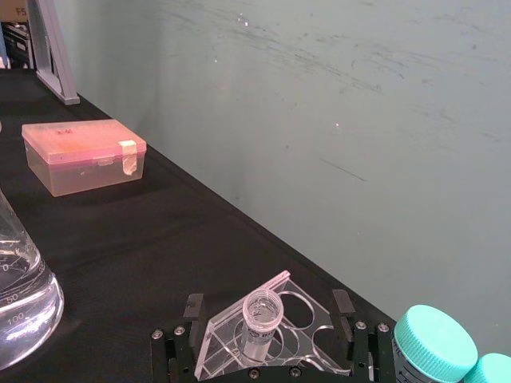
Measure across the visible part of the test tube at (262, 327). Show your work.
Physical size ≈ 1.5 cm
Opposite edges: (243, 326), (276, 328)
Size in pixels = √((276 − 243)² + (328 − 326)²) = 33 px
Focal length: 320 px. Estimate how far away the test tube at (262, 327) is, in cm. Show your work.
Distance from the camera = focal length × physical size / size in pixels = 320 × 1.5 / 33 = 14.5 cm
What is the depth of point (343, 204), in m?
0.715
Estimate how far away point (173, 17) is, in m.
0.877
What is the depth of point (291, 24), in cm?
67.3
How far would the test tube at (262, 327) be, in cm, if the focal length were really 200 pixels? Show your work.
Distance from the camera = focal length × physical size / size in pixels = 200 × 1.5 / 33 = 9.1 cm
